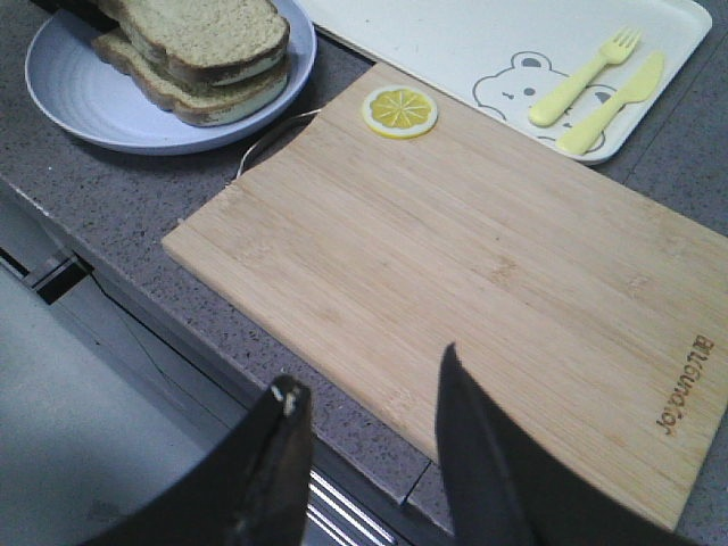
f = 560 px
Q: Would the hand remain short of the plate at (80, 97) following a 0.6 m forward move along its axis?
A: no
Q: what's the in-plane offset to the plate at (80, 97) from the tool tip's line
Report lengths in m. No need to be exact. Use a full sentence.
A: To aim the arm at the plate at (80, 97), jog it 0.23 m left and 0.03 m up.
Q: How far must the end effector move forward until its tips are level with the yellow fork at (582, 77), in m? No need to be exact. Use a full sentence.
A: The approach-axis offset between the TCP and the yellow fork at (582, 77) is 0.40 m.
Q: What up/down adjustment of the end effector, in its own frame, centers it on the yellow fork at (582, 77), in m? No need to be exact. Use a full sentence.
A: The TCP, moving up or down in the tool frame to center on the yellow fork at (582, 77), needs to go 0.05 m up.
Q: left or right for the yellow fork at (582, 77)
Use a full sentence.
A: In the photo, the yellow fork at (582, 77) is found to the right of the gripper.
